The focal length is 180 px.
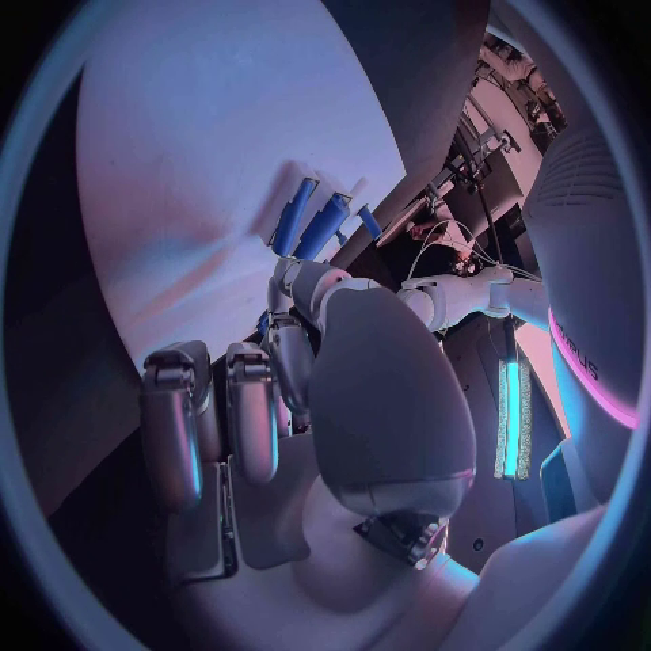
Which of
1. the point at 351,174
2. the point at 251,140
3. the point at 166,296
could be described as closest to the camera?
the point at 251,140

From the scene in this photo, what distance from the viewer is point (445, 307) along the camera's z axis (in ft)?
1.174

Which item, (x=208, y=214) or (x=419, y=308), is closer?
(x=208, y=214)

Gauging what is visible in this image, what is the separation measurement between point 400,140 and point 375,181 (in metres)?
0.055

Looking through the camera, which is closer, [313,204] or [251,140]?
[251,140]

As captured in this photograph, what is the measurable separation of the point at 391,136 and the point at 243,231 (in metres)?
0.161

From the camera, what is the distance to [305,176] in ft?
0.322

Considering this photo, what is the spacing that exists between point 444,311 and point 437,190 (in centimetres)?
109.7

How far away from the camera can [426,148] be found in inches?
9.17

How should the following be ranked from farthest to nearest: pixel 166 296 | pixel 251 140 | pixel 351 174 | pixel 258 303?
pixel 258 303 → pixel 351 174 → pixel 166 296 → pixel 251 140

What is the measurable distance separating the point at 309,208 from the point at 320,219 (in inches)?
0.52

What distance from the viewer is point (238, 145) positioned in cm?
6.4

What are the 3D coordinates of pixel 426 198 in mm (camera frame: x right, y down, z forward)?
(844, -803, 1183)

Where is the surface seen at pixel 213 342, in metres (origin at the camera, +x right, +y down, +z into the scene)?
(-0.153, 0.020, 0.236)

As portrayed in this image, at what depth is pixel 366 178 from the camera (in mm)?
183

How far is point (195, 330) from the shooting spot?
0.167 m

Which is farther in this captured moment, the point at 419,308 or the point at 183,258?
the point at 419,308

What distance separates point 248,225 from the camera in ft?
0.383

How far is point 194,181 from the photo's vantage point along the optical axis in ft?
0.199

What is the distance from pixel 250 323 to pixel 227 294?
145 mm

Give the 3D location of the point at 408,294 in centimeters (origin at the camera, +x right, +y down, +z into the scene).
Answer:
(18.8, -5.1, 36.2)

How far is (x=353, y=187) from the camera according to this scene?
0.595ft

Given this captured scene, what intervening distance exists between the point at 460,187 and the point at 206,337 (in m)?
1.629
